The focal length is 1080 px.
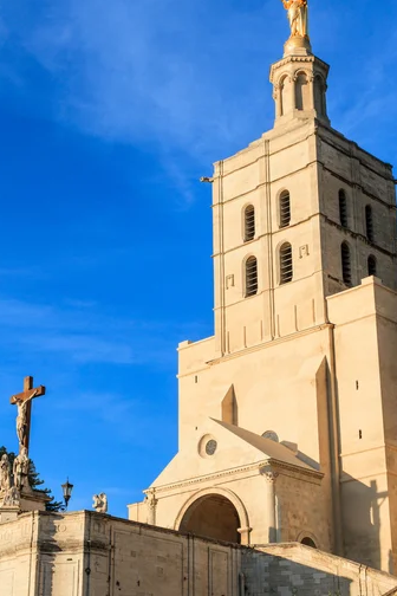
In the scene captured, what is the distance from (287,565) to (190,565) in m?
3.43

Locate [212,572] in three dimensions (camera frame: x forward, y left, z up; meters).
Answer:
(37.74, -0.48, -9.60)

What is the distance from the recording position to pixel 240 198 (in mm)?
54438

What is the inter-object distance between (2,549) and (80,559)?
313cm

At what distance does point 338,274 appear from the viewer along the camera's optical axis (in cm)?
5008

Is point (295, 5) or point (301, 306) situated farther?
point (295, 5)

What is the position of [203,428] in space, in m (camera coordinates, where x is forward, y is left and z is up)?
(44.77, -0.22, -5.42)

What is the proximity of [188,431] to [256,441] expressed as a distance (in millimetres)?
7989

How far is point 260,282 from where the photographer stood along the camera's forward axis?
51.6 m

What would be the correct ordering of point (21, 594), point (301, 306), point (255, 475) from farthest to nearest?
1. point (301, 306)
2. point (255, 475)
3. point (21, 594)

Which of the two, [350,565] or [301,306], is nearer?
[350,565]

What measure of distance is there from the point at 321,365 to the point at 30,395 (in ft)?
47.4

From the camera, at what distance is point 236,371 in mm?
50297

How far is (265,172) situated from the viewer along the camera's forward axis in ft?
176

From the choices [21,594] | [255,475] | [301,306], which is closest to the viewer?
[21,594]

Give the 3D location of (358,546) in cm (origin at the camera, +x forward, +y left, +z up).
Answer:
(4333, -644, -1000)

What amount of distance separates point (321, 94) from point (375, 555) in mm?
25205

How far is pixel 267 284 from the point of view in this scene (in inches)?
2010

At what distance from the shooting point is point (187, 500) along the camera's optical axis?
1724 inches

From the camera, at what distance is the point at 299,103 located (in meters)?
56.0

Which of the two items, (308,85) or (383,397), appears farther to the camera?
(308,85)

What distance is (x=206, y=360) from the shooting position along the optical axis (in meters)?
52.4

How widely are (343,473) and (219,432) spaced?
5576mm
